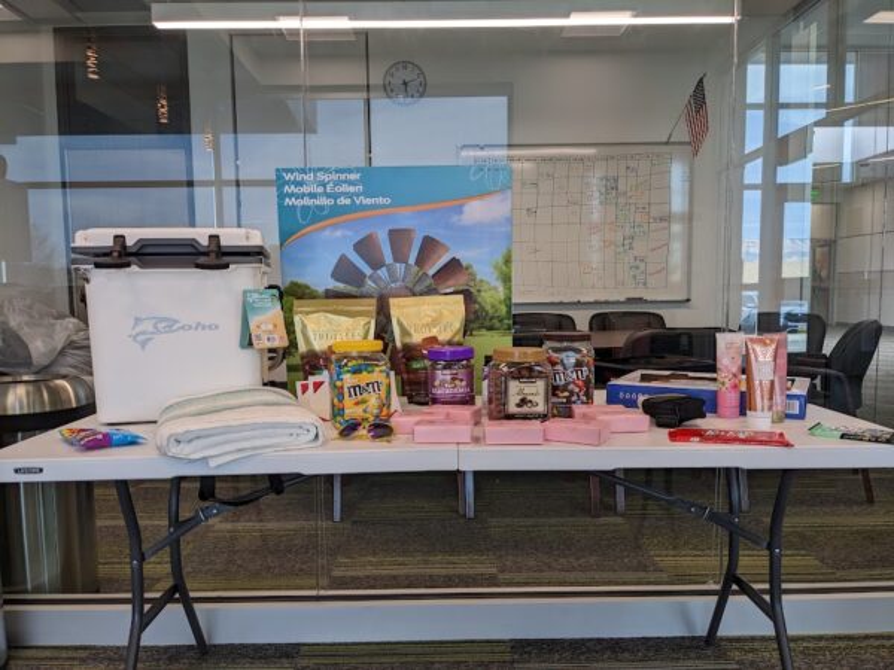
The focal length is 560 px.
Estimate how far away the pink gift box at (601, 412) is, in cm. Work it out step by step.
Opposite edges: (572, 412), (639, 412)
True span: about 13.5 cm
Span in pixels = 639 - 572 = 67 px
Depth = focal length * true span / span in pixels = 560 * 13.5 / 67 = 112.8 cm
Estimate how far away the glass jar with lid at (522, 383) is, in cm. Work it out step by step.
Opposite edges: (518, 347), (518, 419)
True span: about 13.7 cm
Span in pixels = 419 - 347 = 72 px
Depth = focal length * true span / span in pixels = 560 * 13.7 / 72 = 106.6 cm
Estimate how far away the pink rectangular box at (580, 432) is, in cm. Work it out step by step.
Opposite edges: (543, 429), (610, 434)
True span: about 11.8 cm
Span in pixels = sqrt((610 - 543)^2 + (434 - 429)^2) = 67 px
Depth = focal length * true span / span in pixels = 560 * 11.8 / 67 = 98.6 cm
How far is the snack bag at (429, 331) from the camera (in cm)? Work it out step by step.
Opposite edges: (427, 295), (427, 401)
True span: about 25.5 cm
Span in pixels = 401 - 295 = 106 px
Depth = focal length * true span / span in pixels = 560 * 25.5 / 106 = 134.7 cm
